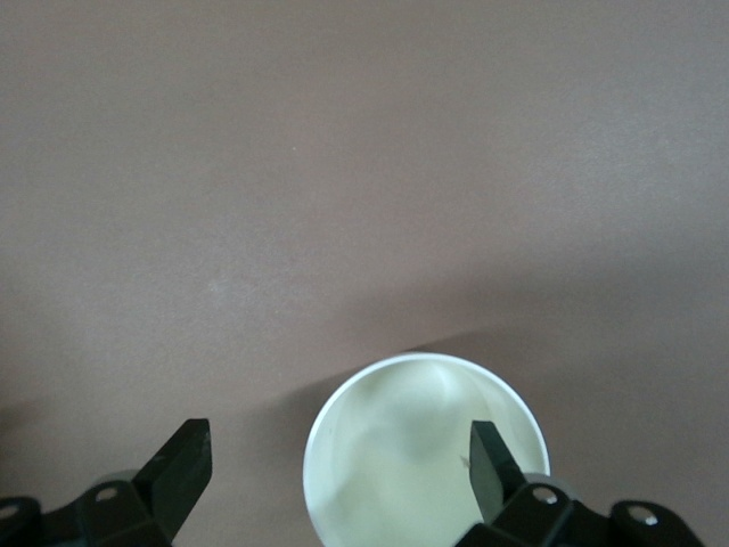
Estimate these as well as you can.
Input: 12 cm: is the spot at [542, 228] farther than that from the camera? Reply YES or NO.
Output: YES
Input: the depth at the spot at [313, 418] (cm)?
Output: about 21.9 cm
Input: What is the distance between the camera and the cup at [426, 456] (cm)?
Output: about 21.1 cm
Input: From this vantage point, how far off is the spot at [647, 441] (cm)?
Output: about 21.3 cm
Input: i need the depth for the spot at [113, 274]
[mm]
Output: about 225 mm
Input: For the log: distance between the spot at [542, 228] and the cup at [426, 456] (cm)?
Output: about 12.5 cm
